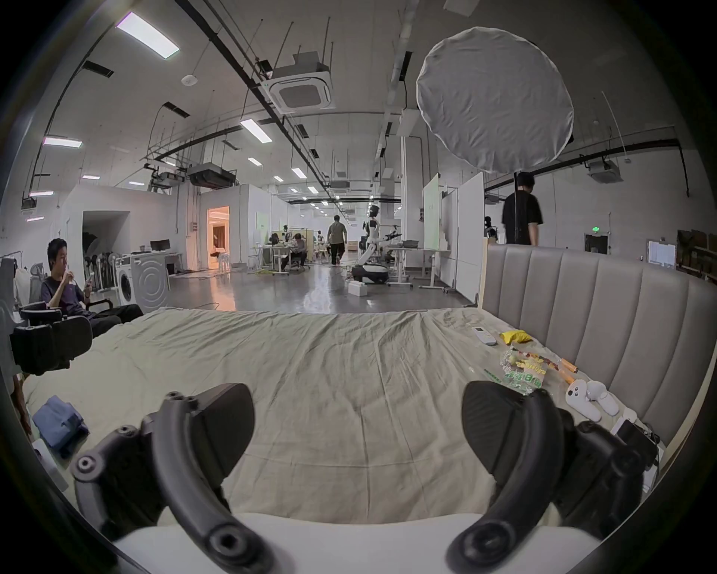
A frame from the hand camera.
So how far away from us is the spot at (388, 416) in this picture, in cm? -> 37.8cm
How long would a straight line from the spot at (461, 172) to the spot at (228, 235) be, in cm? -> 776.0cm
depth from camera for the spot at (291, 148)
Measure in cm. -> 566.7cm
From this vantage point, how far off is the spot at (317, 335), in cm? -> 76.1cm
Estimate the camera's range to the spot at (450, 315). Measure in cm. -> 94.8cm
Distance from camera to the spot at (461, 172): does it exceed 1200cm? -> No
